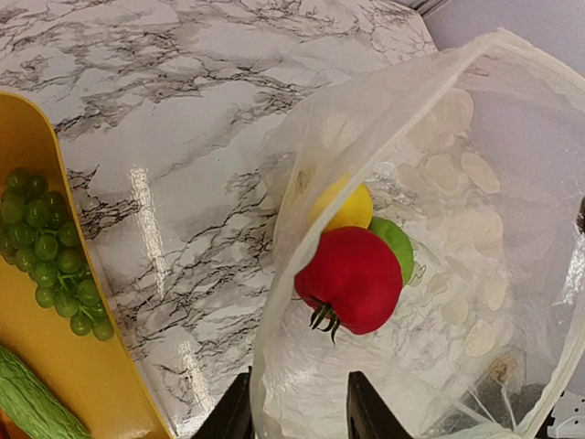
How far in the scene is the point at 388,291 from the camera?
0.617ft

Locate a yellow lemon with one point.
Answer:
(351,208)

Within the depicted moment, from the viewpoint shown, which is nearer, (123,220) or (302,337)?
(123,220)

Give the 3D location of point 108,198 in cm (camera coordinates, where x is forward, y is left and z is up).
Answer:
(22.2, 15.7, 2.2)

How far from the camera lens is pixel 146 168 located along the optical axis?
0.241 meters

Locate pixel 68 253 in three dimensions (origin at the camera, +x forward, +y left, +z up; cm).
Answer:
(17.3, 16.0, -2.0)

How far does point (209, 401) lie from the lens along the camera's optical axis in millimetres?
234

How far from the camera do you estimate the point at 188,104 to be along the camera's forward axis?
0.874 ft

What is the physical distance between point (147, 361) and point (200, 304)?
0.069 metres

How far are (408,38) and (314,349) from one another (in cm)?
52.3

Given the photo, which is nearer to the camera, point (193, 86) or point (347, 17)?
point (193, 86)

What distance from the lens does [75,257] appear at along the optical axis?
0.582ft

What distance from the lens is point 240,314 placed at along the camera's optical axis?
262mm

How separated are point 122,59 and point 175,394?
31.4cm

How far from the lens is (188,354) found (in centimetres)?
23.5

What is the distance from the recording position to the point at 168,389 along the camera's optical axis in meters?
0.221

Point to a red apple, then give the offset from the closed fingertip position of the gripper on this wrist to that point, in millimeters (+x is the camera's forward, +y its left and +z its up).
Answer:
(351, 280), offset (94, -32, 19)

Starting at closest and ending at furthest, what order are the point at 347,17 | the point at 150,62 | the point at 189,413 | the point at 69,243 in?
1. the point at 69,243
2. the point at 189,413
3. the point at 150,62
4. the point at 347,17

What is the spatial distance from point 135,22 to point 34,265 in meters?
0.259
